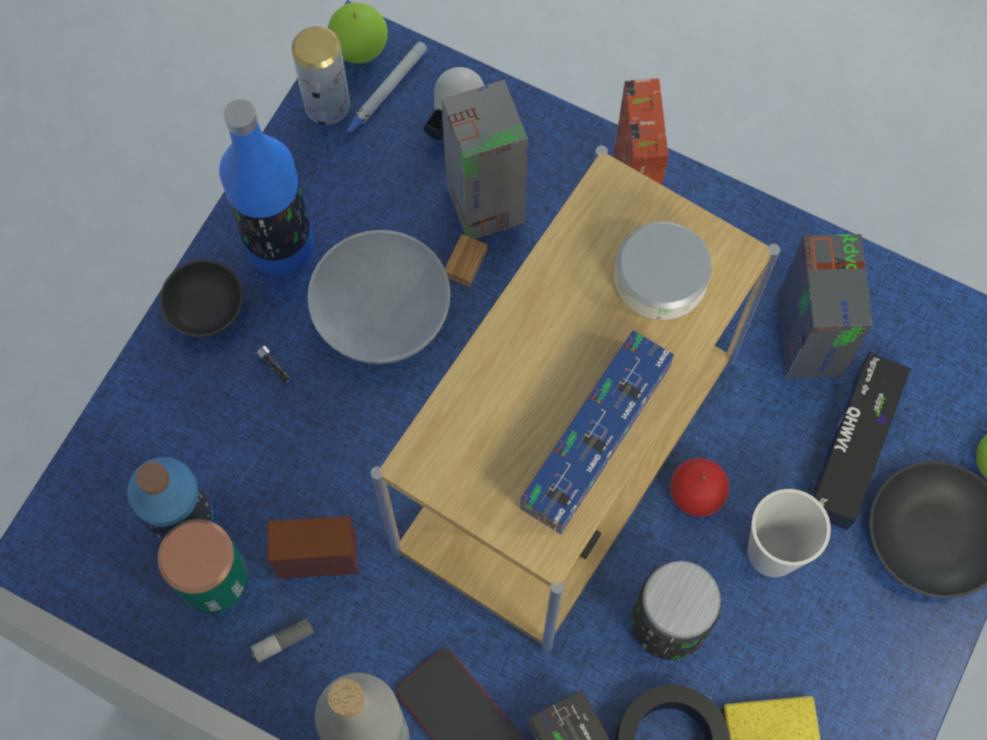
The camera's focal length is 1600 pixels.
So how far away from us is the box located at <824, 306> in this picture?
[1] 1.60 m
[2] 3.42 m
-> [1] 1.60 m
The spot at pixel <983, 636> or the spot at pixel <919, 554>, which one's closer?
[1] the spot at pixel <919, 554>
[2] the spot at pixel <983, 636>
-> [1] the spot at pixel <919, 554>
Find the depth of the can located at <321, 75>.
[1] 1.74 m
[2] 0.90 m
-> [1] 1.74 m
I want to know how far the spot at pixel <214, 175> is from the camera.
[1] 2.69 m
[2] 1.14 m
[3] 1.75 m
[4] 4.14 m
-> [1] 2.69 m
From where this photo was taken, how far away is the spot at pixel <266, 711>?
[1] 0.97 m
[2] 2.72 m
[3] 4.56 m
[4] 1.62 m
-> [4] 1.62 m
